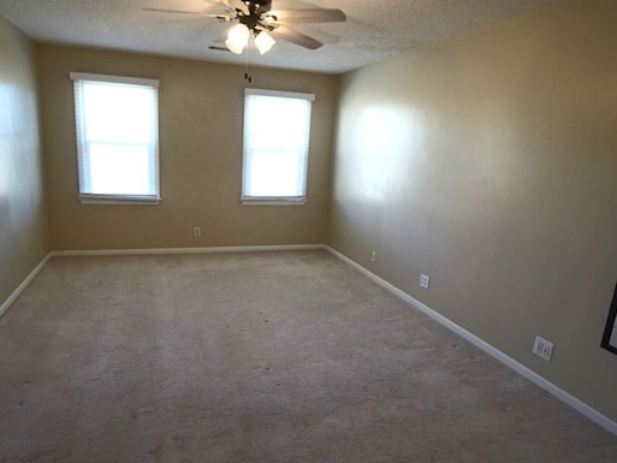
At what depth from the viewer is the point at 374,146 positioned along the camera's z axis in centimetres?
466

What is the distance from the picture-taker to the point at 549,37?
2.70 m

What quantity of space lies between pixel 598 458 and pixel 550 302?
90cm

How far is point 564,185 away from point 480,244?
785 mm

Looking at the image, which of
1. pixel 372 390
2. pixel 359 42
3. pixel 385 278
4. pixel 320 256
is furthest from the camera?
pixel 320 256

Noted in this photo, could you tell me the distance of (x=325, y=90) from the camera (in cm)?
548

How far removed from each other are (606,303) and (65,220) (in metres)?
5.17

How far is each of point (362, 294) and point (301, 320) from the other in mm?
986

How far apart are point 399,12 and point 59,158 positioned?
3.93 m

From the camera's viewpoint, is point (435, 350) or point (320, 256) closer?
point (435, 350)

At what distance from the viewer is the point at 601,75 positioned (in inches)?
94.7

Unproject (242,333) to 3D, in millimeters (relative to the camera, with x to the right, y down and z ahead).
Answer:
(-518, 796, 3153)

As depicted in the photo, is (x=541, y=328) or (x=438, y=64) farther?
(x=438, y=64)

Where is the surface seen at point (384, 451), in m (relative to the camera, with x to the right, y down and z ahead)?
(0.37, 1.08, 2.03)

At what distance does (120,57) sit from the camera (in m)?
4.56

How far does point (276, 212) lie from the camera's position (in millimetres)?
5649

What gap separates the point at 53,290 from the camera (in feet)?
12.3

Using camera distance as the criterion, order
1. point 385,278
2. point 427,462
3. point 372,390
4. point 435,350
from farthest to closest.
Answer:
point 385,278, point 435,350, point 372,390, point 427,462

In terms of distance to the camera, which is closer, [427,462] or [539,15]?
[427,462]

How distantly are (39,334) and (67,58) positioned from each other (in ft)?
10.2

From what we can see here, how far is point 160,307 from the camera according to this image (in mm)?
3545

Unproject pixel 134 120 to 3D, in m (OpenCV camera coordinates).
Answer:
(-2.06, -1.30, 4.75)

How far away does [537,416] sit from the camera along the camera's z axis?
7.98 feet
